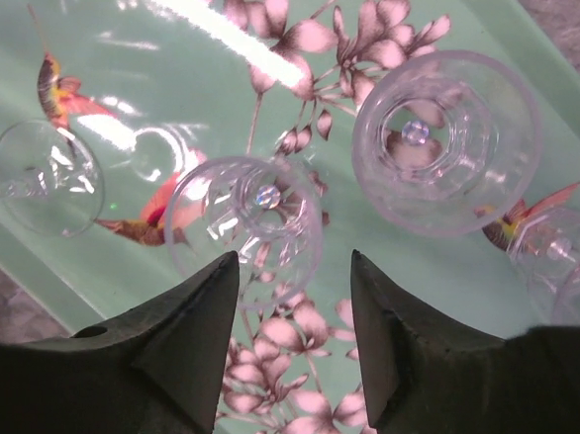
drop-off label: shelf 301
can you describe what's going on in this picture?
a dark two-fingered gripper is reaching down over a pale green tray decorated with flowers and birds. several clear cups or glasses are on the tray, and one of them is near the gripper's fingertips. a bit of grey surface shows at the corners.

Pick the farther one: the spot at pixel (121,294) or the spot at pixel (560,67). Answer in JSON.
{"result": "spot at pixel (121,294)"}

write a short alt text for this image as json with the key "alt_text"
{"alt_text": "a black gripper above clear cups on a green floral tray"}

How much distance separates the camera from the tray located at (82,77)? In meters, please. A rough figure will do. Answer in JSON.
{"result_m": 0.22}

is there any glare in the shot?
yes, bright reflections toward the upper left

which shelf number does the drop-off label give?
the label says shelf 301.

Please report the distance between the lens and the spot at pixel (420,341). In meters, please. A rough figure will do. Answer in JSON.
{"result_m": 0.07}

